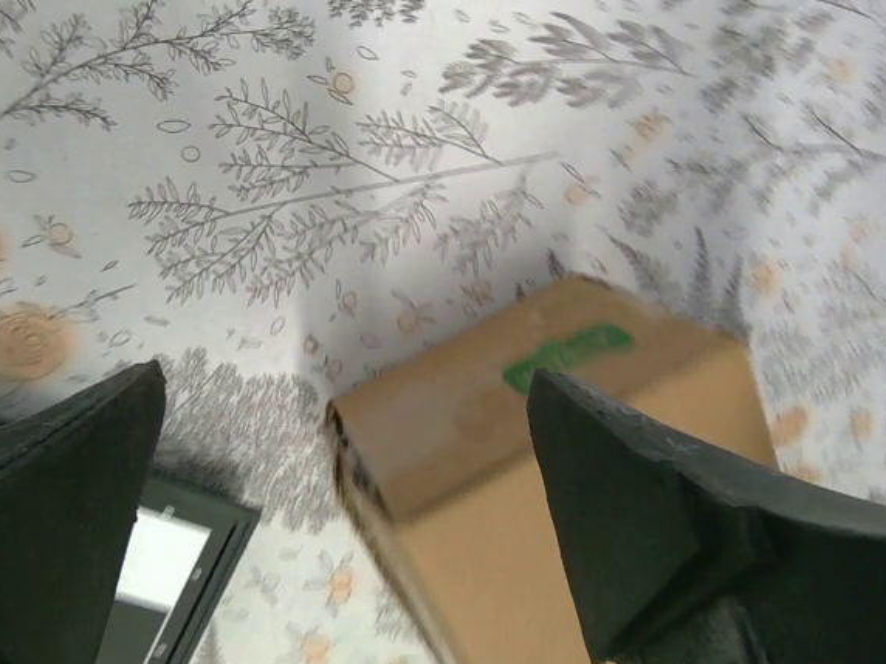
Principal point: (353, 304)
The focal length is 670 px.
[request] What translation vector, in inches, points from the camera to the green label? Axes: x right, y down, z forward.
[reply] (3.3, 0.5, 8.8)
